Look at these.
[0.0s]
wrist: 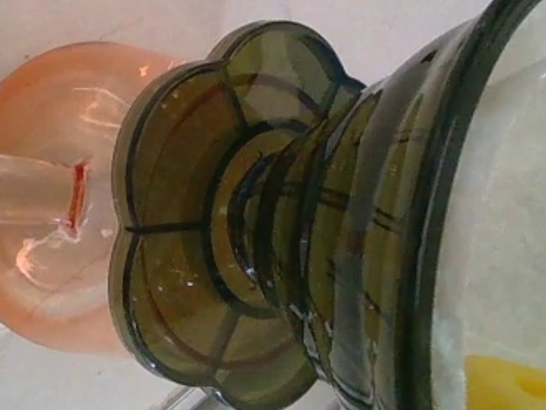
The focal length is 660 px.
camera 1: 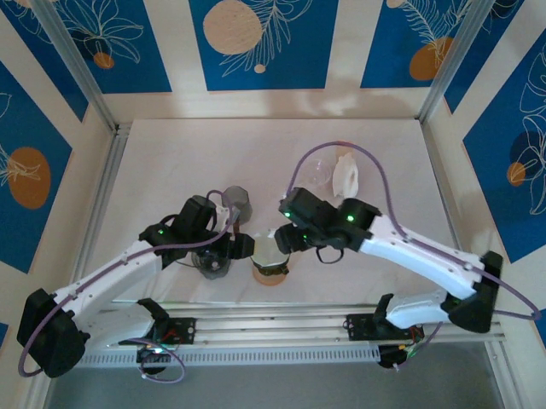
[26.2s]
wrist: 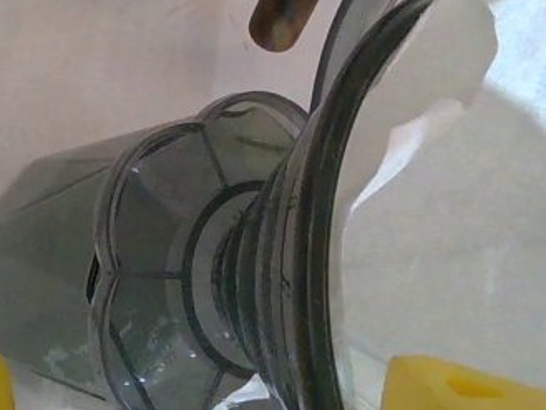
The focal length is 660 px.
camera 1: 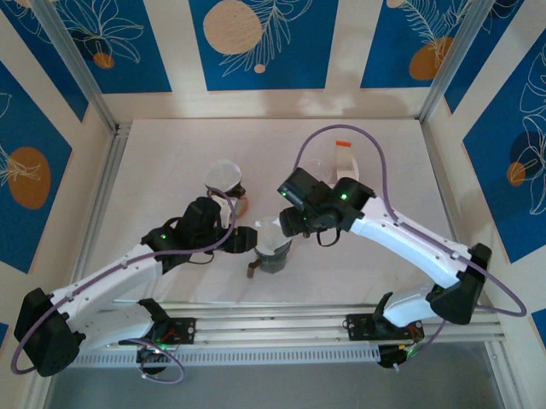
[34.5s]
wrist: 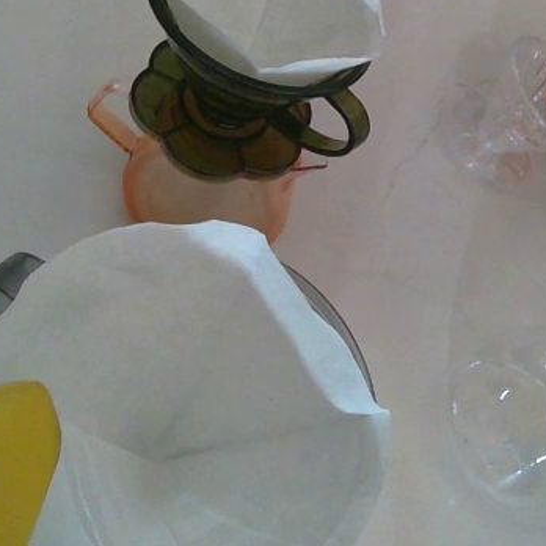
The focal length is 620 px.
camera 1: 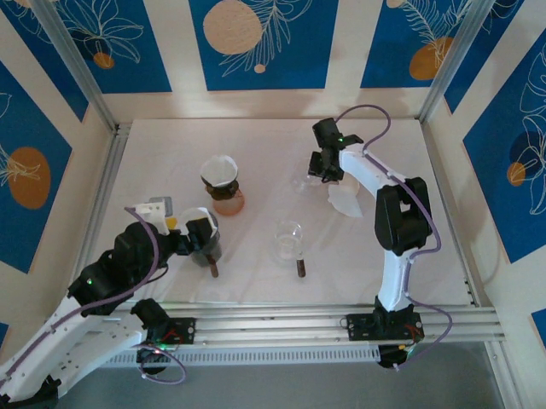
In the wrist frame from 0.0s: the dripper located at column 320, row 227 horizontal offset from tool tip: right by 2.0cm
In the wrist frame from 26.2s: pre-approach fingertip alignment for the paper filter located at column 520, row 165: right by 6.5cm; up by 1.1cm
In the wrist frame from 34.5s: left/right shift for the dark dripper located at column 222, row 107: left by 6.6cm
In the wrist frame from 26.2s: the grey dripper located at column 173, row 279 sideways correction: left by 0.5cm
